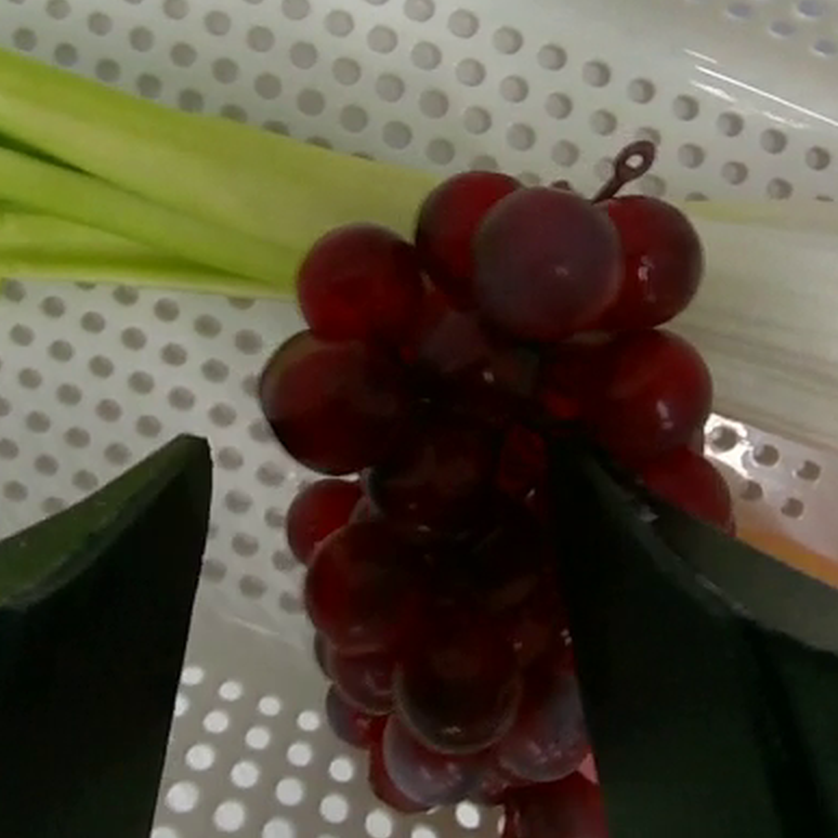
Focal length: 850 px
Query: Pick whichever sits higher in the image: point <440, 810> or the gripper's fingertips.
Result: The gripper's fingertips.
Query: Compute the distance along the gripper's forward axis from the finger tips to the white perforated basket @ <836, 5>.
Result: Approximately 0.087 m.
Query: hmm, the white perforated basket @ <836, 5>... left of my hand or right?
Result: Right.
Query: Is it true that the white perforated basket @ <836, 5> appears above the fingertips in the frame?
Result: Yes.
